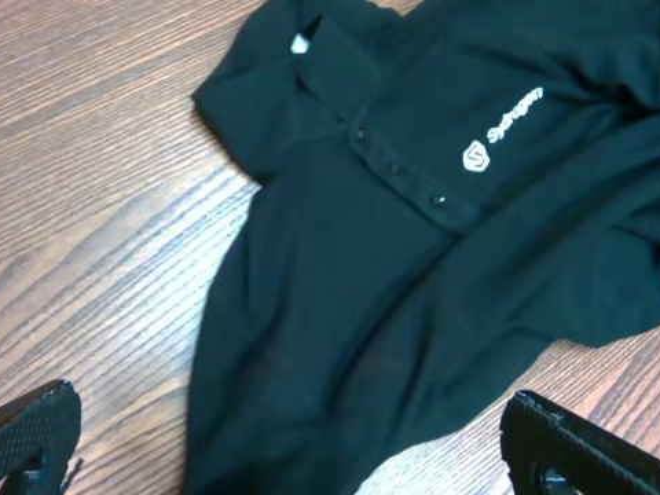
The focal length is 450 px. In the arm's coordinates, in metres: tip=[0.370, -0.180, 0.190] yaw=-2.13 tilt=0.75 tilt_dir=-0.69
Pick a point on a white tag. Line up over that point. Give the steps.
White tag: pixel (300, 43)
Going straight down, the gripper lands at: (256, 389)
Offset right in the image ≈ 0.025 m
Offset up in the image ≈ 0.248 m
Image right, in the arm's axes = (cos(yaw), sin(yaw)) = (cos(-2.13), sin(-2.13)) = (-0.531, -0.848)
Image up, in the arm's axes = (-sin(yaw), cos(yaw)) = (0.848, -0.531)
Move = offset right · image right + offset up · image up = 0.025 · (-0.531, -0.848) + 0.248 · (0.848, -0.531) = (0.197, -0.153) m
Goal = tip + move = (0.370, -0.180) + (0.197, -0.153) = (0.567, -0.333) m
Distance to move = √(0.197² + (-0.153)²) = 0.249 m
Lined up before the move (within 0.02 m)? 0.249 ≥ 0.02, so no
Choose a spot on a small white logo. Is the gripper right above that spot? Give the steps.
Small white logo: pixel (477, 160)
Going straight down, the gripper lands at: (256, 389)
Offset right in the image ≈ 0.160 m
Offset up in the image ≈ 0.164 m
Image right, in the arm's axes = (cos(yaw), sin(yaw)) = (cos(-2.13), sin(-2.13)) = (-0.531, -0.848)
Image up, in the arm's axes = (-sin(yaw), cos(yaw)) = (0.848, -0.531)
Move = offset right · image right + offset up · image up = 0.160 · (-0.531, -0.848) + 0.164 · (0.848, -0.531) = (0.054, -0.223) m
Goal = tip + move = (0.370, -0.180) + (0.054, -0.223) = (0.424, -0.403) m
Distance to move = √(0.054² + (-0.223)²) = 0.229 m
Lined up (within 0.02 m)? 0.229 ≥ 0.02, so no
